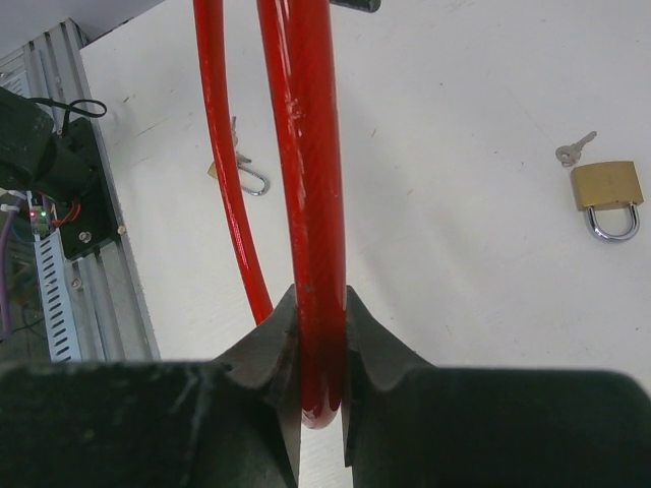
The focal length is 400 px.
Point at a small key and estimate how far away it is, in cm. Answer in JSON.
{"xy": [568, 155], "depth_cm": 37.2}
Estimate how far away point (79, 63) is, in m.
0.58
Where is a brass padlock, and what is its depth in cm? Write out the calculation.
Location: (604, 185)
Opposite edges: (602, 162), (617, 241)
Span in the image = √((617 - 602)² + (241 - 162)²) = 80 px
Actual span ≈ 7.1 cm
Distance = focal length · actual span / span in the image = 400 · 7.1 / 80 = 35.5 cm
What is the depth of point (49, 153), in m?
0.43
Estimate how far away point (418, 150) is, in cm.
40.9
